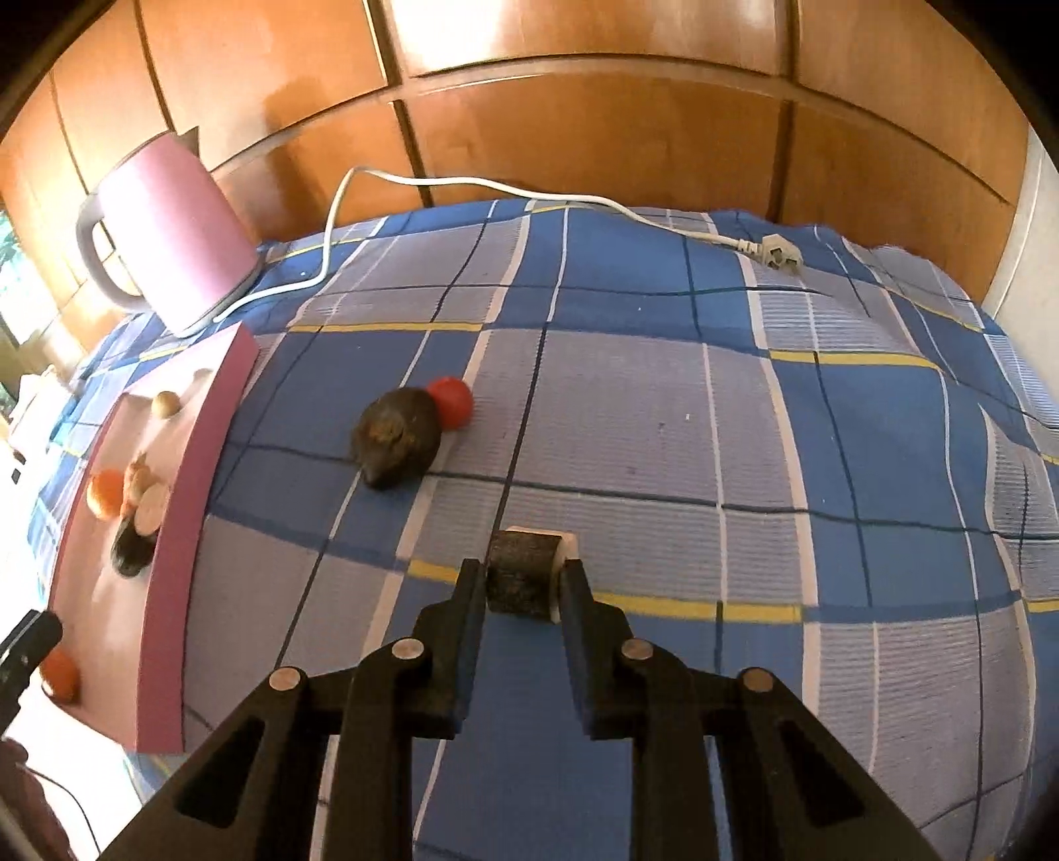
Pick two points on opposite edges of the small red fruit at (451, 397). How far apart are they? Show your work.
True span ≈ 2.6 cm
Edges: (442, 377), (465, 426)
Span in pixels = sqrt((465 - 442)^2 + (426 - 377)^2) = 54 px
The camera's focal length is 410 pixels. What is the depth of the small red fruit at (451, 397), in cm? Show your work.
Depth = focal length * true span / span in pixels = 410 * 2.6 / 54 = 19.7 cm
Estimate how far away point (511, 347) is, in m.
0.23
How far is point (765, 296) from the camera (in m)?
0.21
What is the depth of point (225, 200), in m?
0.29
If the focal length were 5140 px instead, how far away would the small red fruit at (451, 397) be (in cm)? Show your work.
Depth = focal length * true span / span in pixels = 5140 * 2.6 / 54 = 247.5 cm
